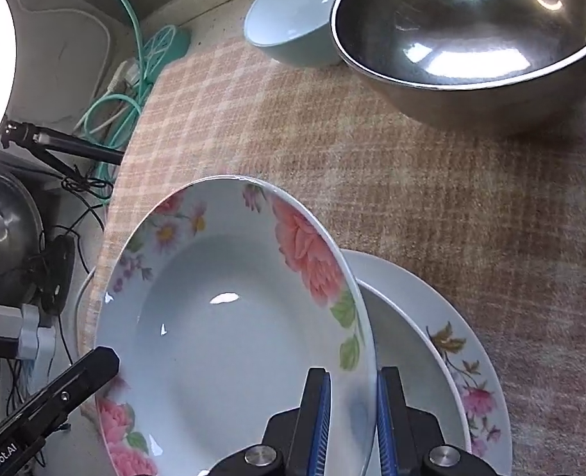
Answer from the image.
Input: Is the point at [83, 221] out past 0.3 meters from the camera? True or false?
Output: true
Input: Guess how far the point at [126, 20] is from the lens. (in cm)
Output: 59.3 centimeters
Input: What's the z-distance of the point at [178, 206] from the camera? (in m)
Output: 0.191 meters
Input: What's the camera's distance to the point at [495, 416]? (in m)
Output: 0.132 meters
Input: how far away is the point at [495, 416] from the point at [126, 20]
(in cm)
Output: 76.3 centimeters
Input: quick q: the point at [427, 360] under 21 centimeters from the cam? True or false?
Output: true
